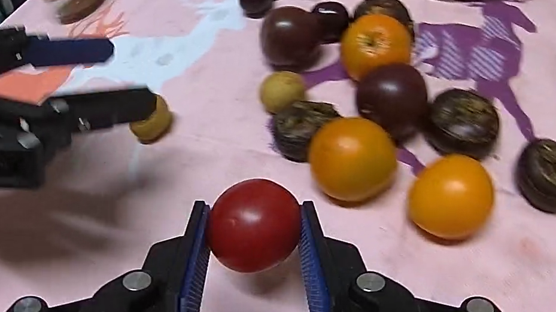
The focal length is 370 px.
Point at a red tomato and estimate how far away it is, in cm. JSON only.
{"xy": [254, 220], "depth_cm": 10.4}
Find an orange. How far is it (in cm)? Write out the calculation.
Location: (354, 161)
Opposite edges: (315, 180), (389, 137)
Size in pixels = √((389 - 315)² + (180 - 137)²) = 86 px
True size ≈ 3.7 cm
Distance = focal length × true size / size in pixels = 370 × 3.7 / 86 = 15.9 cm
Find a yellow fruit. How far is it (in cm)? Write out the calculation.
Location: (280, 88)
Opposite edges: (260, 99), (302, 79)
Size in pixels = √((302 - 260)² + (99 - 79)²) = 47 px
True size ≈ 2.5 cm
Distance = focal length × true size / size in pixels = 370 × 2.5 / 47 = 19.7 cm
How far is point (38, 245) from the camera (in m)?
0.175
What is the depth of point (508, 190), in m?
0.146
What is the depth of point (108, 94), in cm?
14.8
